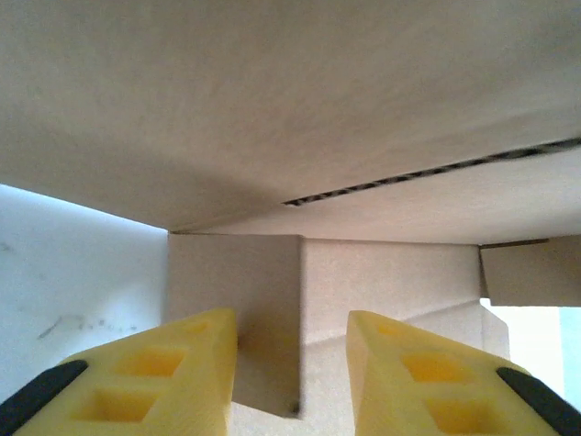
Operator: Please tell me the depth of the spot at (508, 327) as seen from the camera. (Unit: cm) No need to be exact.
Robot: Somewhere near 36 cm.
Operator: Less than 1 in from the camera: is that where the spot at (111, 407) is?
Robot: no
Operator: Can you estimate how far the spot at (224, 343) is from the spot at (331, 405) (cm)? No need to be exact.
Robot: They're about 11 cm apart.
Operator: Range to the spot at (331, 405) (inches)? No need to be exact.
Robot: Roughly 6 in from the viewpoint.
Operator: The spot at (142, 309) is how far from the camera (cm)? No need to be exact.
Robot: The spot at (142, 309) sits about 11 cm away.
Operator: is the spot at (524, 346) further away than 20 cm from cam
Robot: yes
